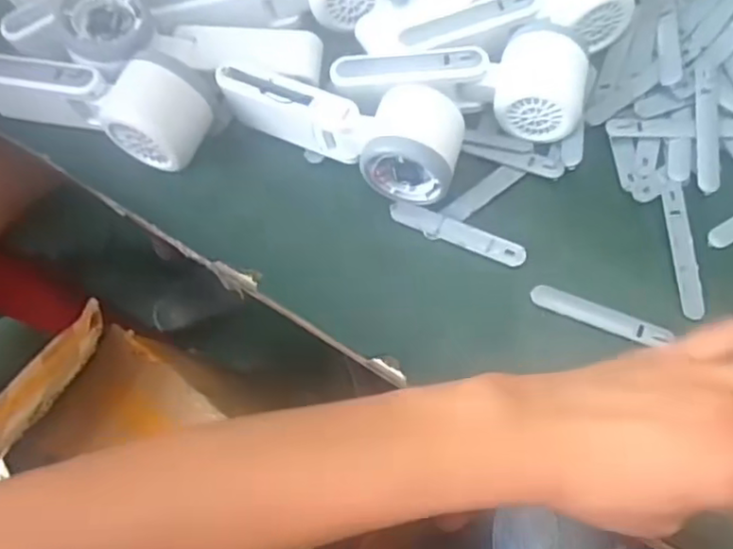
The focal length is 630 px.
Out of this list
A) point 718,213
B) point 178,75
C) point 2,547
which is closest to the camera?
point 2,547

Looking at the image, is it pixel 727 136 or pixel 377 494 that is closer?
pixel 377 494

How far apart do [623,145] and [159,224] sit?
12.64 inches

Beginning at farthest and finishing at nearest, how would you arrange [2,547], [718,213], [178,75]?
1. [178,75]
2. [718,213]
3. [2,547]

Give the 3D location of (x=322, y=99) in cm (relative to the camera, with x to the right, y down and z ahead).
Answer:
(-2.4, -10.8, 43.2)

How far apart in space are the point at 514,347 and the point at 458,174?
0.128m

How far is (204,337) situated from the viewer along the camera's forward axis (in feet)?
3.640

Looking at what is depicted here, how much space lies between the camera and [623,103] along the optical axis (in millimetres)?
438

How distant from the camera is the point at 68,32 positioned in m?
0.463

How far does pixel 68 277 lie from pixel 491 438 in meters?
0.866

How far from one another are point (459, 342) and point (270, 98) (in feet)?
0.640

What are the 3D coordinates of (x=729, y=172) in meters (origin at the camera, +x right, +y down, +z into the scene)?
(0.247, -0.069, 0.410)

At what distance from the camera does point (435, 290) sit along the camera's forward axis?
0.410 meters

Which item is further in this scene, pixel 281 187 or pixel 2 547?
pixel 281 187

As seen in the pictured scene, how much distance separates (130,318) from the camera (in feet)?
3.635

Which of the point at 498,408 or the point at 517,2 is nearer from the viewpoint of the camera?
the point at 498,408

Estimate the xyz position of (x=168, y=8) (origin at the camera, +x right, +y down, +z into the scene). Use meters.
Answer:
(-0.128, -0.175, 0.486)

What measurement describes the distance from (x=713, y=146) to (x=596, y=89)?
0.091 m

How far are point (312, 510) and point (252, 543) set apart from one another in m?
0.029

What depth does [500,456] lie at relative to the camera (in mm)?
256

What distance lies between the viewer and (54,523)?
0.817 feet

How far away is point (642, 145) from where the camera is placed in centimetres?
42.9

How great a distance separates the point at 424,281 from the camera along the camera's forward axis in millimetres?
414
